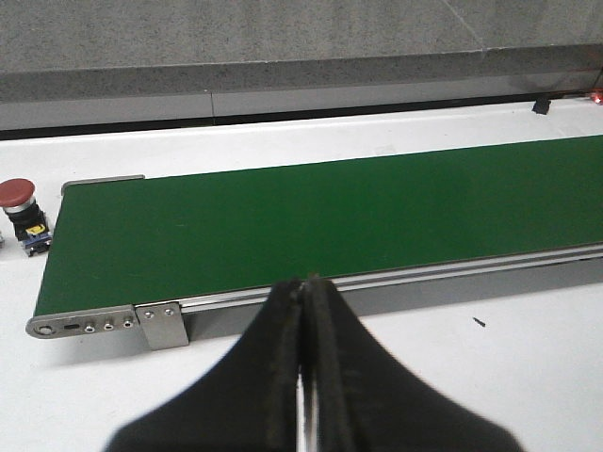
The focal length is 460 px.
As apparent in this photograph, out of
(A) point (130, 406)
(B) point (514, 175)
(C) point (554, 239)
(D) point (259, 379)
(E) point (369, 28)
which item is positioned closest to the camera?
(D) point (259, 379)

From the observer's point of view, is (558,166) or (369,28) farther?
(369,28)

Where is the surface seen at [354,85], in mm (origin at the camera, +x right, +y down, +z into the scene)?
(72, -167, 637)

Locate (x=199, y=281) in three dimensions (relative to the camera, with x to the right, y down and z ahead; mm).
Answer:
(-86, 62, 390)

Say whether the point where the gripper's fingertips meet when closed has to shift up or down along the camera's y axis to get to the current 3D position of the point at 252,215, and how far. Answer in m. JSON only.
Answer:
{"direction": "up", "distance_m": 0.025}

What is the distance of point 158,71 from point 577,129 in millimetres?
581

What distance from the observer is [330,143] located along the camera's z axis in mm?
633

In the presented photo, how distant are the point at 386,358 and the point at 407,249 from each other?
356 millimetres

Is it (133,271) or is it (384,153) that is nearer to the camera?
(133,271)

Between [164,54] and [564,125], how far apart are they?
0.565m

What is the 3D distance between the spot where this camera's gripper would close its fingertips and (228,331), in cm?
33.8

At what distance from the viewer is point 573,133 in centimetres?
66.6

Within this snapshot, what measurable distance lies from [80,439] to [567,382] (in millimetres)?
412

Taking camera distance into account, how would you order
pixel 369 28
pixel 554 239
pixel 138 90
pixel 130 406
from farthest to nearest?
1. pixel 369 28
2. pixel 138 90
3. pixel 554 239
4. pixel 130 406

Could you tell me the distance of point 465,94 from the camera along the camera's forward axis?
0.694m

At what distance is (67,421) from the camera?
0.375 metres

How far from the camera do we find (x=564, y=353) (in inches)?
17.09

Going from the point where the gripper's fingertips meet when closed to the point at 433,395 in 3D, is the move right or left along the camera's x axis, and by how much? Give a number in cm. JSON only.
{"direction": "right", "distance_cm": 1.8}

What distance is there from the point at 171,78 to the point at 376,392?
579 millimetres

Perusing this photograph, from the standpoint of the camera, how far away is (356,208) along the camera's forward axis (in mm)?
456

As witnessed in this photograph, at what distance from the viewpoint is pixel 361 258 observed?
41.3 cm

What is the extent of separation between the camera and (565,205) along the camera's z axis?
18.39 inches

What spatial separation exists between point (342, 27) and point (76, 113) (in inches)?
14.82

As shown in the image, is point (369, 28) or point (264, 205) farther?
point (369, 28)

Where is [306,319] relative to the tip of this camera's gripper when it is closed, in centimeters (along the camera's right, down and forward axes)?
(0.1, -0.9, -2.0)

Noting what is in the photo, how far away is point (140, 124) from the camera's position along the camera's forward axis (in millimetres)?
641

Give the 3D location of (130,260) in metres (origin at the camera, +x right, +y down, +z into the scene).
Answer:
(-0.148, 0.046, 0.401)
